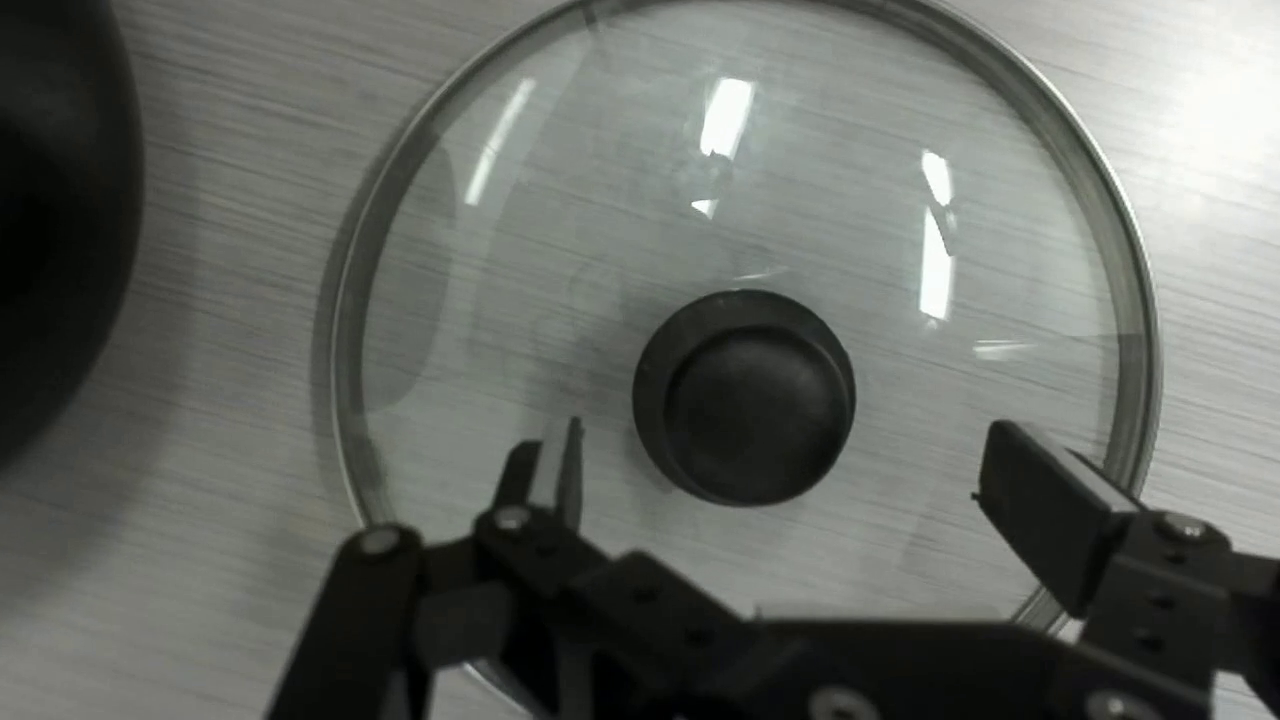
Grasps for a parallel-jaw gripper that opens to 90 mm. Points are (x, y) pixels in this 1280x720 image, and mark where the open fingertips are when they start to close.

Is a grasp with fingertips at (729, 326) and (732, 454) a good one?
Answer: No

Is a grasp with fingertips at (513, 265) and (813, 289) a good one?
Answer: No

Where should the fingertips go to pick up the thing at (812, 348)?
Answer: [[614, 457], [867, 319]]

